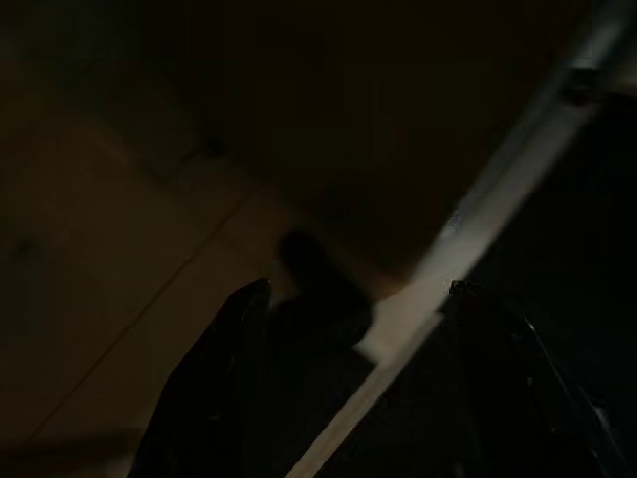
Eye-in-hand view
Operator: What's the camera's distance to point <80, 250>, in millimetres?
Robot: 792 millimetres, roughly.
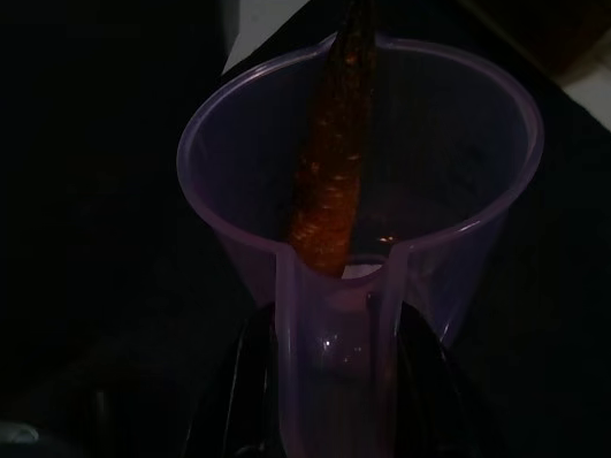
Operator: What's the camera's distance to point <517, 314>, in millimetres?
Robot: 613 millimetres, roughly.
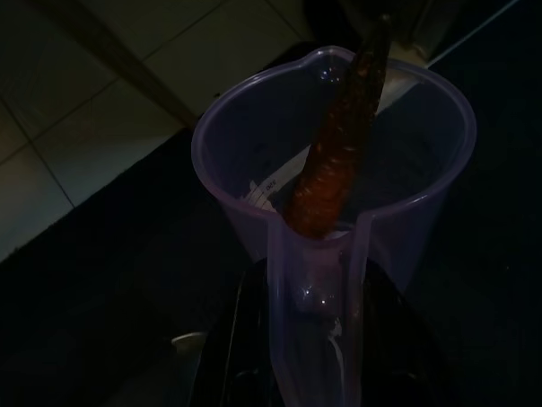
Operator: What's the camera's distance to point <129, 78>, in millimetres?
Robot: 489 millimetres, roughly.
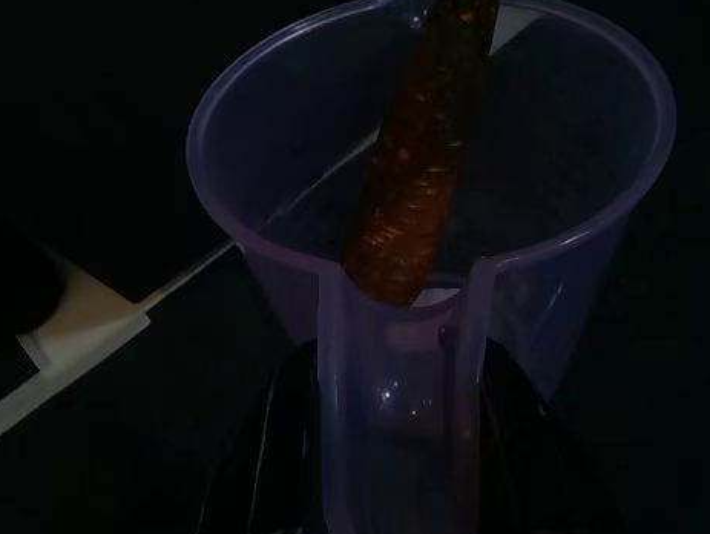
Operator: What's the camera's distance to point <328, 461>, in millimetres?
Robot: 88 millimetres, roughly.
